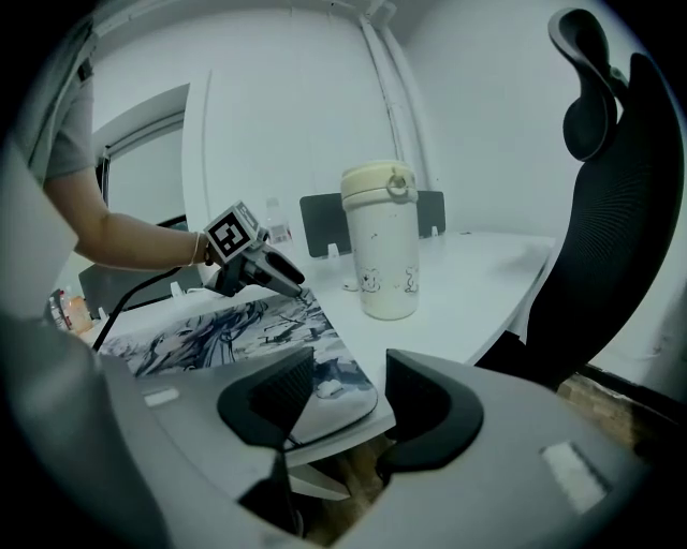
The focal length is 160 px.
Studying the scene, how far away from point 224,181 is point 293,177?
0.288m

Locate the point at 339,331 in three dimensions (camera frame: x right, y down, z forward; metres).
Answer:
(-0.009, 0.074, 0.188)

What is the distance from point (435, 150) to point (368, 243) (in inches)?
41.27

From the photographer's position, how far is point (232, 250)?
211mm

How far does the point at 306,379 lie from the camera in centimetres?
9.8

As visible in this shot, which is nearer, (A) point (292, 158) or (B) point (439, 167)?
(A) point (292, 158)

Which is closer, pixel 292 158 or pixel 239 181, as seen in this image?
pixel 239 181

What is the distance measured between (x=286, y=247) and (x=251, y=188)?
0.403 metres

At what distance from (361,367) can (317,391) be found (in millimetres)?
44

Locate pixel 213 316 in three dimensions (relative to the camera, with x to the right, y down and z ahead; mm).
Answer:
(-268, 92, 263)

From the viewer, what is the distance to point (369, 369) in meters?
0.128

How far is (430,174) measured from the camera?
0.801m

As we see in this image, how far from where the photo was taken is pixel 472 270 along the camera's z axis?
11.40 inches

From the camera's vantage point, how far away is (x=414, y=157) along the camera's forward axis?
0.768m

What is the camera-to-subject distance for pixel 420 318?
183mm

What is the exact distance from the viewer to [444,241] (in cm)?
62.1

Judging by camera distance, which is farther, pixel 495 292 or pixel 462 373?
pixel 495 292

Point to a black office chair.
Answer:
[601, 216]

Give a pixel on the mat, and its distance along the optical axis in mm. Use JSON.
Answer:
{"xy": [323, 391], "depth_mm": 108}
